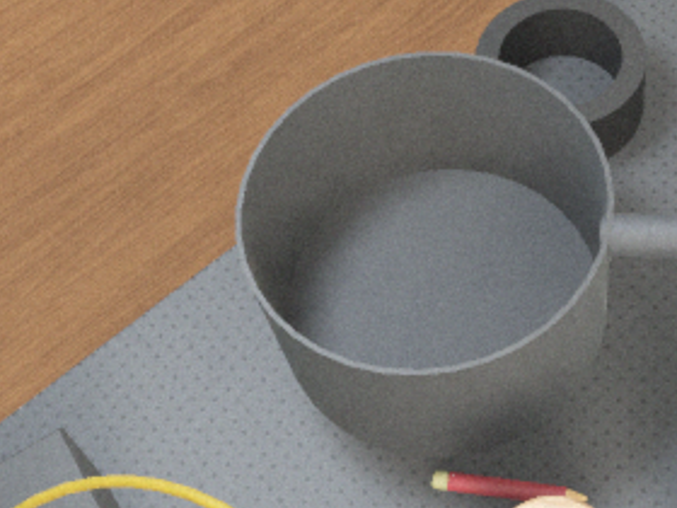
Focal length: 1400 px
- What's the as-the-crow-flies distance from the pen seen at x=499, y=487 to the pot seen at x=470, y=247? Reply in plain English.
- Roughly 6.1 inches in a straight line.
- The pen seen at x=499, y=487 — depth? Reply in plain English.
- The pen seen at x=499, y=487 sits about 29.9 inches away.
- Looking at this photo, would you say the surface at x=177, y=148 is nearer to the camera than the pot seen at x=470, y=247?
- nope
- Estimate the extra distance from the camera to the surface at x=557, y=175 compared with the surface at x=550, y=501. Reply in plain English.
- By about 7.3 inches.
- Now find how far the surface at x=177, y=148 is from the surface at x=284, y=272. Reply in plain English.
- About 42.2 inches.
